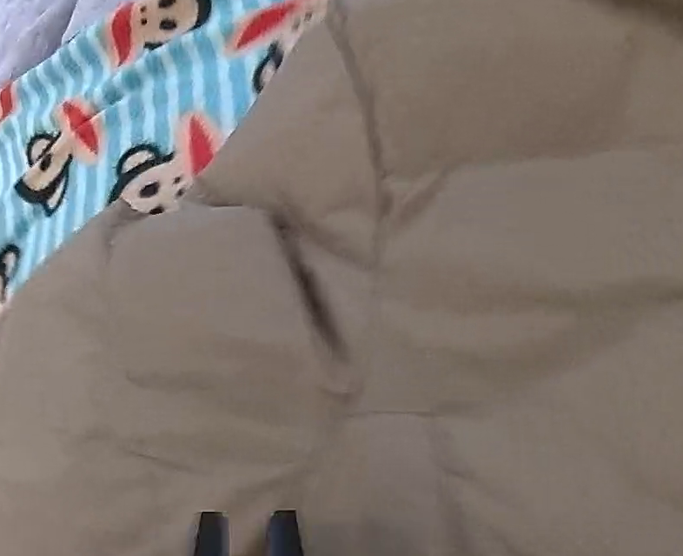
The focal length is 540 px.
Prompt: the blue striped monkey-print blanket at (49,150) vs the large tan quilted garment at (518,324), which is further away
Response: Between the blue striped monkey-print blanket at (49,150) and the large tan quilted garment at (518,324), the one lying at greater depth is the blue striped monkey-print blanket.

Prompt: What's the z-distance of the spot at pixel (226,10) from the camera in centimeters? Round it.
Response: In this image, the depth of the spot at pixel (226,10) is roughly 28cm.

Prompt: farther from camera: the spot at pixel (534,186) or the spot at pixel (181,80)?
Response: Given the spot at pixel (534,186) and the spot at pixel (181,80), the farther one from the lens is the spot at pixel (181,80).

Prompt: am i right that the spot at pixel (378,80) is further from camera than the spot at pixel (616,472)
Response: Yes

